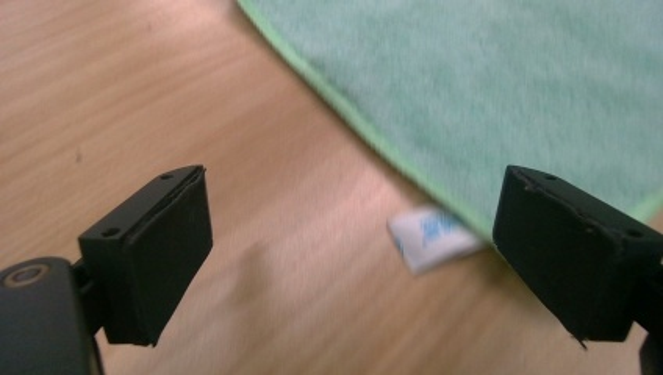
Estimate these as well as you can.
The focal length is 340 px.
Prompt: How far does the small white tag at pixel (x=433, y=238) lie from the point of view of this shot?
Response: 12.7cm

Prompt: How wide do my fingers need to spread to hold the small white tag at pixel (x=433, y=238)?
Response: 2.6cm

